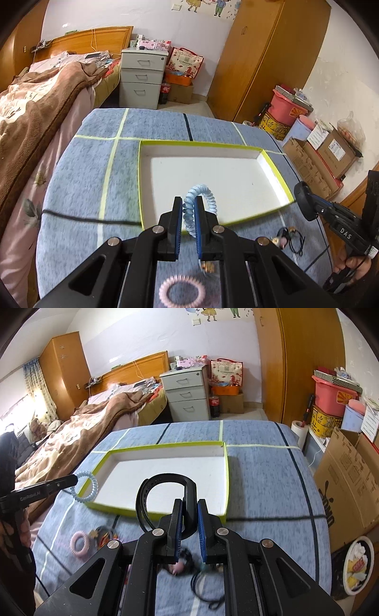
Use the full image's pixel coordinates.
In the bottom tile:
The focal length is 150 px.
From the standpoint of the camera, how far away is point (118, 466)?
32.3cm

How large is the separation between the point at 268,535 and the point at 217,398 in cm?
147.3

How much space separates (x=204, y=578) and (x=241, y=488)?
0.145 m

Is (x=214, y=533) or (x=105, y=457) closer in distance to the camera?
(x=214, y=533)

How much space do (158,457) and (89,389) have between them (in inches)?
95.13

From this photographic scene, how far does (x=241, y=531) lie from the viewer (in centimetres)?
17.0

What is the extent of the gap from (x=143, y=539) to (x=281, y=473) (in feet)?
0.801

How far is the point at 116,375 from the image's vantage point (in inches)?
61.38

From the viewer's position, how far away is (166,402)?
133.8 centimetres

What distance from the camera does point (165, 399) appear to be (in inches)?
51.28

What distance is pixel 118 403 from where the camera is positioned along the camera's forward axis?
2.777ft

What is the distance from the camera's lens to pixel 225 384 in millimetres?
1339

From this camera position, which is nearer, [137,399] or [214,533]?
[214,533]

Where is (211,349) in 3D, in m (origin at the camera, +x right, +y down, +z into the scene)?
(0.257, -1.311, 1.216)

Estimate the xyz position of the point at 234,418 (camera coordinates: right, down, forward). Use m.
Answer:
(0.483, -0.514, 1.436)

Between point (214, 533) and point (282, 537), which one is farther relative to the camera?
point (282, 537)

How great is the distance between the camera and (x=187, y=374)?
1.096 m
